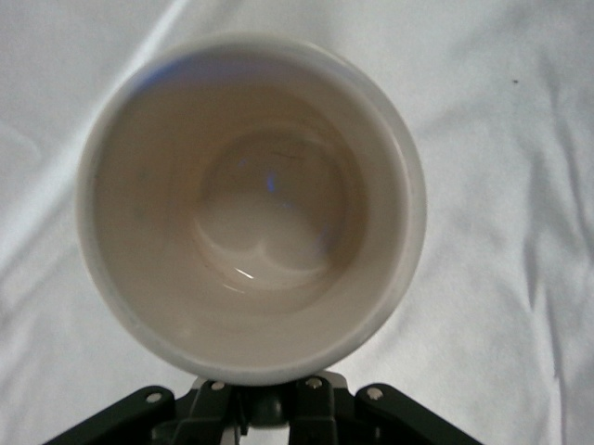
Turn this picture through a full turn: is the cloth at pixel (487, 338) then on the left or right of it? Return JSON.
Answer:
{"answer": "right"}
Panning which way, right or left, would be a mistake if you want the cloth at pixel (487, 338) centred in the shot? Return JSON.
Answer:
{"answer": "left"}
